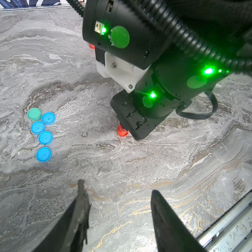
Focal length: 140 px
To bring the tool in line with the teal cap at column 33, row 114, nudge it left.
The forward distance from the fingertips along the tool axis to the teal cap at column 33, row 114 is 0.21 m.
